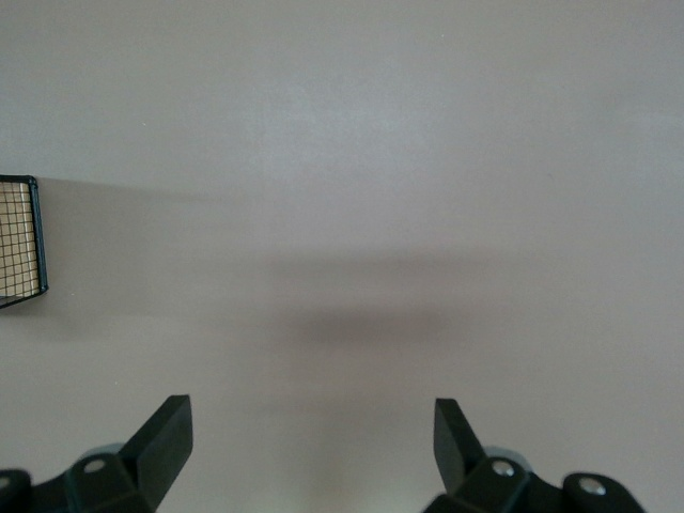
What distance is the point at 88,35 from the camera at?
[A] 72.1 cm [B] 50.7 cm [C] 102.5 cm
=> B
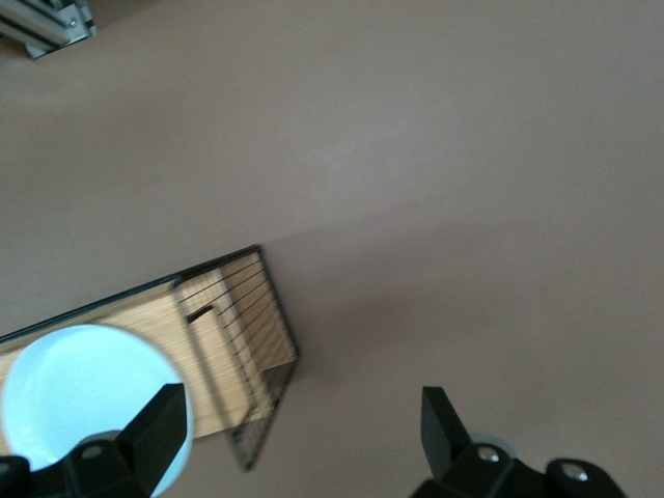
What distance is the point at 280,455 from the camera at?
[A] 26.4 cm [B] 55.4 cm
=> B
